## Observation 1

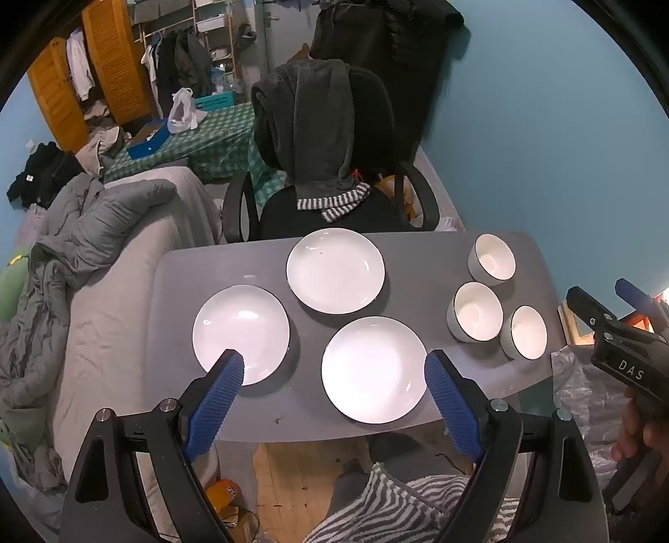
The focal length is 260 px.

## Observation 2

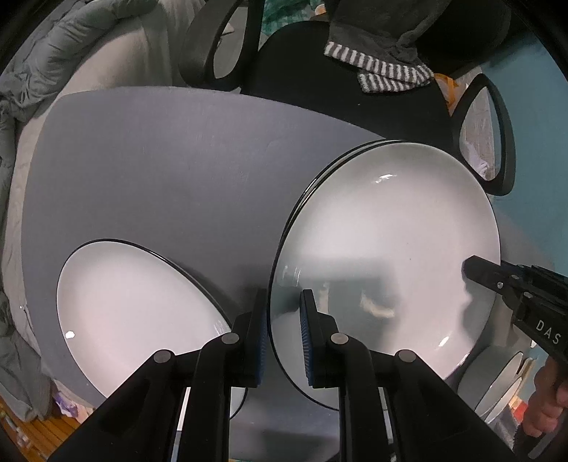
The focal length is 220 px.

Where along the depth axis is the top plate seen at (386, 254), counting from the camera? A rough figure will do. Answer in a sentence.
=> The top plate seen at (386, 254) appears at a camera distance of 5 inches.
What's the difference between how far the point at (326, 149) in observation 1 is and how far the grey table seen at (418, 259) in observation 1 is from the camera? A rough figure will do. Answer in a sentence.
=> The distance from the camera to the point at (326, 149) in observation 1 minus the distance to the grey table seen at (418, 259) in observation 1 comes out to 7 inches.
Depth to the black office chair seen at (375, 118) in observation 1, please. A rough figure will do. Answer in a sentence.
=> The scene depth at the black office chair seen at (375, 118) in observation 1 is 24 inches.
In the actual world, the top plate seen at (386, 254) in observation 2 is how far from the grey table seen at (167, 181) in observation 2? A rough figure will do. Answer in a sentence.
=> A straight line from the top plate seen at (386, 254) in observation 2 to the grey table seen at (167, 181) in observation 2 would be 6 inches long.
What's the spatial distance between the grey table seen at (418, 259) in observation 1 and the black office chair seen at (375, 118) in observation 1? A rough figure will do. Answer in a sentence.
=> Measured point to point, the grey table seen at (418, 259) in observation 1 and the black office chair seen at (375, 118) in observation 1 are 17 inches apart.
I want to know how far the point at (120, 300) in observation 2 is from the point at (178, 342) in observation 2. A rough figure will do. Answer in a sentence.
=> As the crow flies, the point at (120, 300) in observation 2 to the point at (178, 342) in observation 2 is 2 inches.
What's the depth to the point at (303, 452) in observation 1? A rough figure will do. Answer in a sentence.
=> The z-distance from the camera to the point at (303, 452) in observation 1 is 31 inches.
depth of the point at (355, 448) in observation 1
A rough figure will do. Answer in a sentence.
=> The distance between the lens and the point at (355, 448) in observation 1 is 31 inches.
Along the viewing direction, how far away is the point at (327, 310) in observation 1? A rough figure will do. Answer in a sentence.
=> Measured from the camera, the point at (327, 310) in observation 1 is 16 inches away.
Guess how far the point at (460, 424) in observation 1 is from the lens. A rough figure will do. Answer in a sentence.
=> Along the camera's viewing axis, the point at (460, 424) in observation 1 is 3 inches out.
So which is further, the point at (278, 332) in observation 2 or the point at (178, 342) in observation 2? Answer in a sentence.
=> From the camera's viewpoint, the farther of the point at (278, 332) in observation 2 and the point at (178, 342) in observation 2 is the point at (178, 342) in observation 2.
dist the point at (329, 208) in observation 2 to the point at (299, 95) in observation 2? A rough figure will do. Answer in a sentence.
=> The segment joining the point at (329, 208) in observation 2 and the point at (299, 95) in observation 2 has a length of 13 inches.
